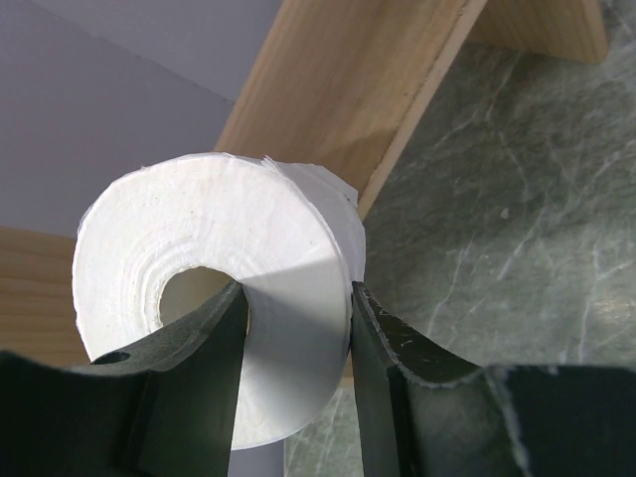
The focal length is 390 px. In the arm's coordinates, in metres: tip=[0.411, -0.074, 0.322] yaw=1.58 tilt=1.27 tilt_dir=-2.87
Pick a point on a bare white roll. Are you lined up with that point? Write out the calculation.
Bare white roll: at (272, 224)
Going straight down, the gripper lands at: (301, 287)
Error right in the picture ≈ 0.009 m (measured parallel to the ground, though from here the point appears left of the landing spot)
Error up in the picture ≈ 0.016 m
Picture right, in the arm's axes = (cos(yaw), sin(yaw)) = (cos(1.58), sin(1.58)) = (-0.009, 1.000)
Picture up, in the arm's axes = (-sin(yaw), cos(yaw)) = (-1.000, -0.009)
Move = error right · picture right + error up · picture up = 0.009 · (-0.009, 1.000) + 0.016 · (-1.000, -0.009) = (-0.016, 0.009) m
Target = tip + move = (0.411, -0.074) + (-0.016, 0.009) = (0.395, -0.065) m
Distance to move = √((-0.016)² + 0.009²) = 0.018 m
Lined up (within 0.02 m)? 0.018 < 0.02, so yes
